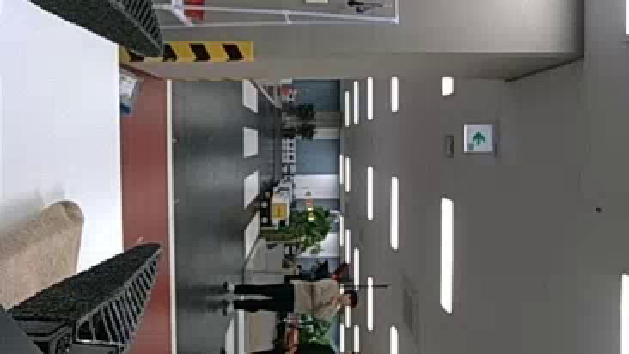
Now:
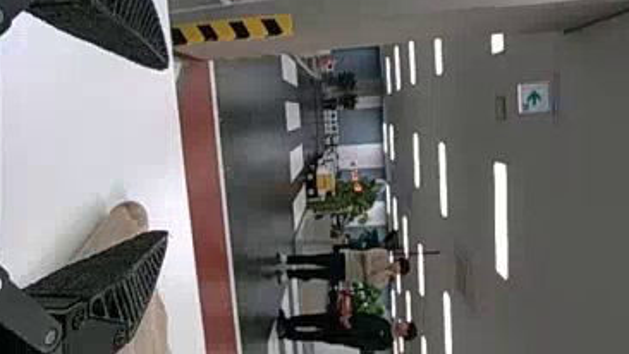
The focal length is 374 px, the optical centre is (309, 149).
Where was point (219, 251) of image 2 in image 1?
[161, 278]
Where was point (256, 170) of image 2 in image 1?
[209, 195]
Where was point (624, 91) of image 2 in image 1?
[554, 138]
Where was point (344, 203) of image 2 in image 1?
[297, 233]
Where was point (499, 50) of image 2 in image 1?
[449, 93]
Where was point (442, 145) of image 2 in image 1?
[395, 179]
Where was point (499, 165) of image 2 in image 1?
[446, 201]
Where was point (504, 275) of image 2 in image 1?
[448, 309]
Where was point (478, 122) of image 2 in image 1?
[428, 159]
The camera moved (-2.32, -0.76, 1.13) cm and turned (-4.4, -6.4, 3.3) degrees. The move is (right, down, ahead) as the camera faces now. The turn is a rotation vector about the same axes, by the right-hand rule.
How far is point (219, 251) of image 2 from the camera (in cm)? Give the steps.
Match in image 1: (161, 278)
Lens distortion: small
With the camera's turn undone = (161, 278) rotated by (4.4, 6.4, -3.3) degrees = (217, 249)
Disparity in x = 217 - 219 = -2 px, too small to triangulate
Estimated depth ≈ 301.1 cm
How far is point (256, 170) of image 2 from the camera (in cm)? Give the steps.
Match in image 1: (209, 195)
Lens distortion: small
With the camera's turn undone = (209, 195) rotated by (4.4, 6.4, -3.3) degrees = (255, 170)
Disparity in x = 255 - 256 = -1 px, too small to triangulate
Estimated depth ≈ 443.3 cm
